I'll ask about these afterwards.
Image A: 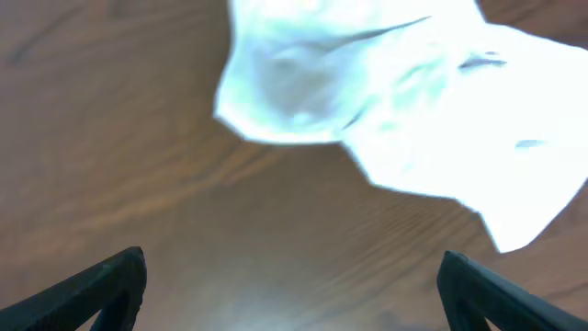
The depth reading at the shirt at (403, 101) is 11.7 in.
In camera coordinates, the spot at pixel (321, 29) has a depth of 12.6 in.
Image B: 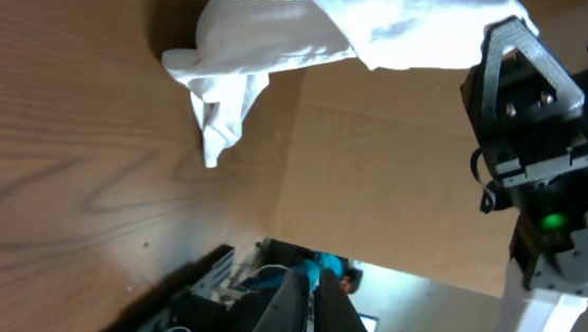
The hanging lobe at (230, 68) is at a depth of 13.4 in.
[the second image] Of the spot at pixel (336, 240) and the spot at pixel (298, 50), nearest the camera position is the spot at pixel (298, 50).
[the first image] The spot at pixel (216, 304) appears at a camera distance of 11.7 in.
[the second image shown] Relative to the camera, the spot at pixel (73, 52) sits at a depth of 11.0 in.
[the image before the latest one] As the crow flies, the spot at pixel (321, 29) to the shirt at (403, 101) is 4.6 in.
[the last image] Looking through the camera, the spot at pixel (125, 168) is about 14.4 in away.
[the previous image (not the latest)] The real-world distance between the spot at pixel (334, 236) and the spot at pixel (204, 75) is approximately 9.2 in.
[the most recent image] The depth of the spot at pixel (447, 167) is 35.2 in.
